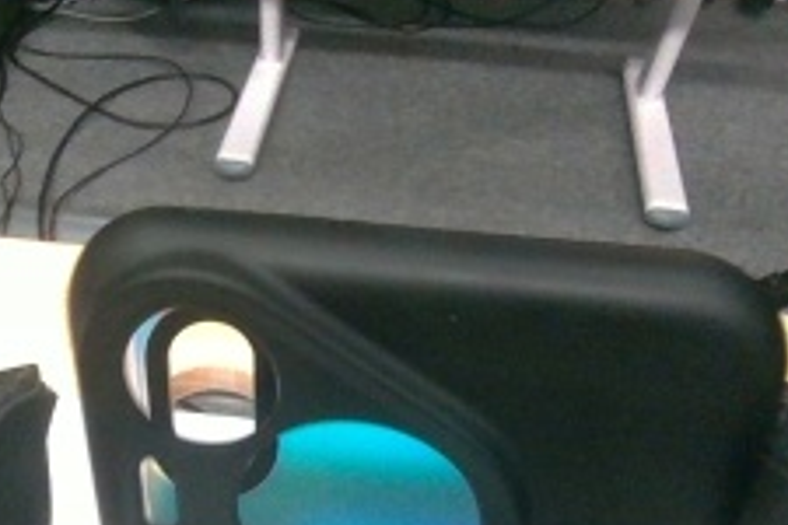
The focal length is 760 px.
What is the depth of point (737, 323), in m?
0.07
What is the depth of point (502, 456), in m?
0.08
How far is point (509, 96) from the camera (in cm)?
152.6
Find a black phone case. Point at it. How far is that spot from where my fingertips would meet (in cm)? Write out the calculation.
Where the fingertips would meet: at (352, 410), depth ~ 11.2 cm
Black phone case: at (425, 523), depth ~ 8.3 cm
Forward = object depth - fingertip depth = 8.3 - 11.2 = -2.9 cm
Right of the fingertips ~ 0.6 cm
Down from the fingertips ~ 1.1 cm
Total distance = sqrt(forward**2 + right**2 + down**2) = sqrt((-2.9)**2 + 0.6**2 + 1.1**2) = 3.2 cm
